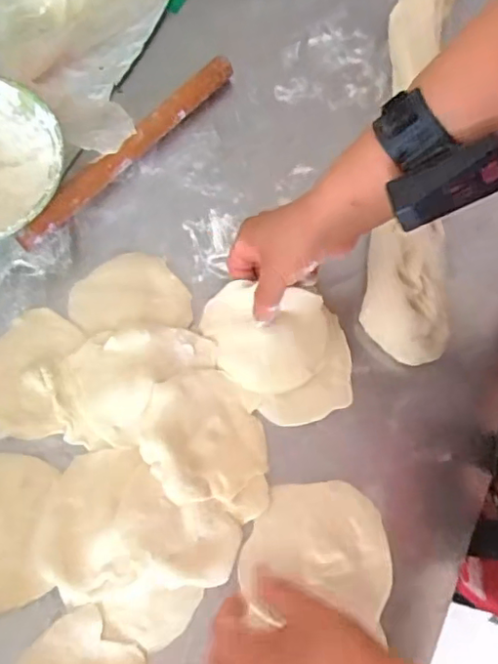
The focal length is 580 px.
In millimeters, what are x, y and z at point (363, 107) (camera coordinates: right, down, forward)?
(121, -236, 599)

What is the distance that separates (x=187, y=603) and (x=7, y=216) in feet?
1.142

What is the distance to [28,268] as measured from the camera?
52.4 cm

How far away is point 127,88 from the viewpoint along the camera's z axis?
0.596 m

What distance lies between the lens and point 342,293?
1.782 feet

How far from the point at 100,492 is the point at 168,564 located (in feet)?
0.248

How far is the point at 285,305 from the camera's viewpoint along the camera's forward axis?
488mm

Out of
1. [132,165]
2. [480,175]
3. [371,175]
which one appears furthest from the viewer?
[132,165]

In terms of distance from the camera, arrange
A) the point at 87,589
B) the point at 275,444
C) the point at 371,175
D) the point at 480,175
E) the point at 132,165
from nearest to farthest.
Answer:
the point at 480,175
the point at 371,175
the point at 87,589
the point at 275,444
the point at 132,165

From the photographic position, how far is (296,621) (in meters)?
0.362

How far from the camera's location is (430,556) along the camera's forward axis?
0.467m

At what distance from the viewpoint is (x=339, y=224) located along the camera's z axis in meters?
0.412

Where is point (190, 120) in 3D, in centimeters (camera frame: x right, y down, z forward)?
(-6.0, -21.8, 58.1)

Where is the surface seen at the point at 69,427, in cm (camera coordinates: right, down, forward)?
(-14.7, 7.8, 47.3)

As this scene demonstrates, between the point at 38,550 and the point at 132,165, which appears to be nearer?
the point at 38,550

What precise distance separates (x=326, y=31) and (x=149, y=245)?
13.16 inches

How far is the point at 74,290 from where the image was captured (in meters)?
0.514

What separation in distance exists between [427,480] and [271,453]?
0.126 metres

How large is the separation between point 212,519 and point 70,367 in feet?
0.565

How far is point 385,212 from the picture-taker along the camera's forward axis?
0.410 m

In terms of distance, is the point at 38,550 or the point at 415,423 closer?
the point at 38,550

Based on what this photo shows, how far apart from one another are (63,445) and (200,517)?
0.416 feet
